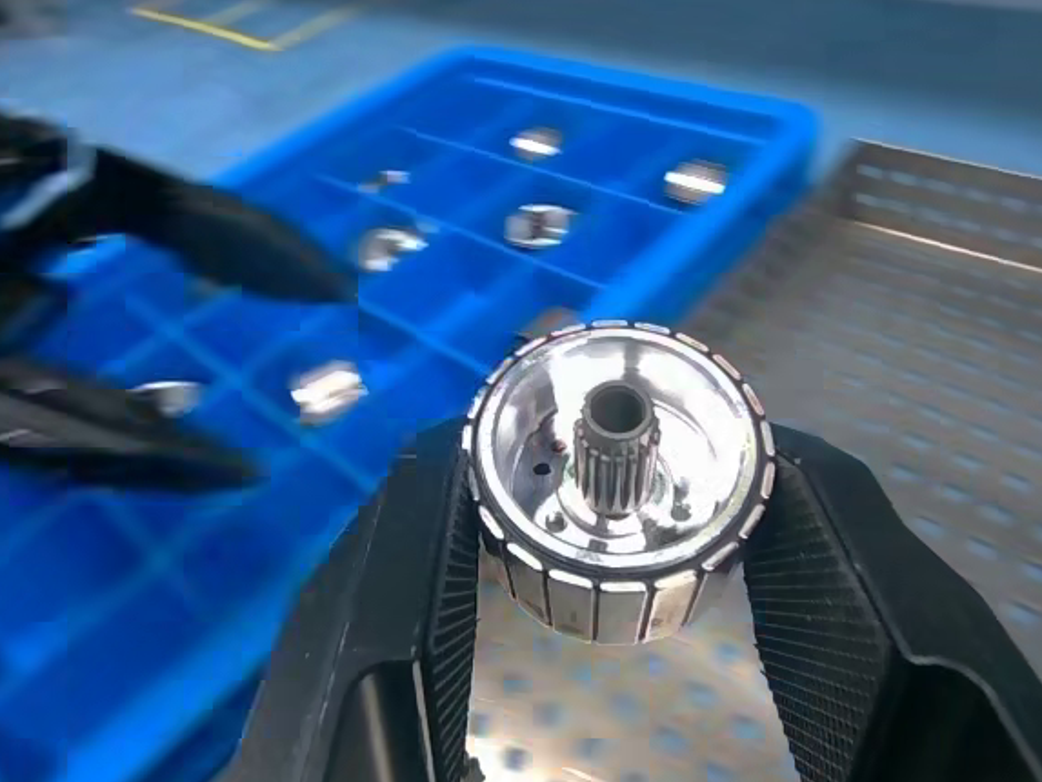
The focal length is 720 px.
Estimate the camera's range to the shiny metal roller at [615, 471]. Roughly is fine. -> About 0.08 m
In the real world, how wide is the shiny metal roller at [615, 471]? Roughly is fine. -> About 0.03 m
